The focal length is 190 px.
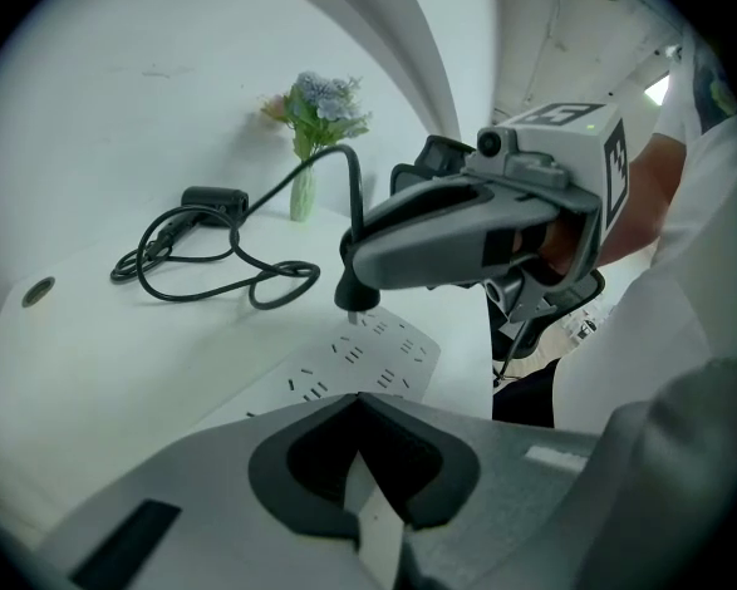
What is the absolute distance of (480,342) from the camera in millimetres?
268

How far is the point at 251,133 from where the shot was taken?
1.029 ft

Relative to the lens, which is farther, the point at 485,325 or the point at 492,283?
the point at 485,325

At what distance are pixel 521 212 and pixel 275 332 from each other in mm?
204

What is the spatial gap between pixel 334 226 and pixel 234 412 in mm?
467

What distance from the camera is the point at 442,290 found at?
36.7 cm

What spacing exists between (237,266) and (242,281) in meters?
0.050

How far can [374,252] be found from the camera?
0.259ft

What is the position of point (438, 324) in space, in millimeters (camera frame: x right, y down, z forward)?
(104, 43, 270)

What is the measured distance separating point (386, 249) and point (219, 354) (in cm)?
16.1

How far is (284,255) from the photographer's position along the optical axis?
29.0 cm

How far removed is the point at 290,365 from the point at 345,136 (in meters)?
0.432

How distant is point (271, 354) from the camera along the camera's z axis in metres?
0.151

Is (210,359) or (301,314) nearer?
(210,359)

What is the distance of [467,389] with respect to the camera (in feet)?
0.618

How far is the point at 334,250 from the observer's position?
1.186ft

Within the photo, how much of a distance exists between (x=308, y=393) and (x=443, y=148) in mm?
939

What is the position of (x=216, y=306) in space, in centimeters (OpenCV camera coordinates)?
(-16.1, 1.3, 16.7)

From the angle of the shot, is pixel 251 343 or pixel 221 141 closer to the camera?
pixel 251 343

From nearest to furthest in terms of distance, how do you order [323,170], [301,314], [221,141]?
1. [301,314]
2. [221,141]
3. [323,170]

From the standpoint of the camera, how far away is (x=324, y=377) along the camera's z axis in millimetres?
123

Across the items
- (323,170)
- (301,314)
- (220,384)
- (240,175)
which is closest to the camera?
(220,384)

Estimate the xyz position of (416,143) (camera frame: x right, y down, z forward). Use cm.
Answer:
(32.8, -101.1, 105.6)
